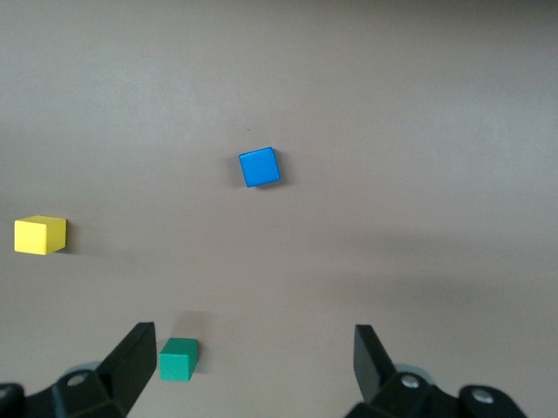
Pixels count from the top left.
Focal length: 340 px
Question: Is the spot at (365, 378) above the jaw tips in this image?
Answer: no

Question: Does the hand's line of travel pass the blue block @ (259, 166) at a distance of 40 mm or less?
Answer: no

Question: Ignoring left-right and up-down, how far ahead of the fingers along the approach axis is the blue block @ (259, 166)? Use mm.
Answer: 337 mm

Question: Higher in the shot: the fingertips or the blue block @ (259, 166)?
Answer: the blue block @ (259, 166)

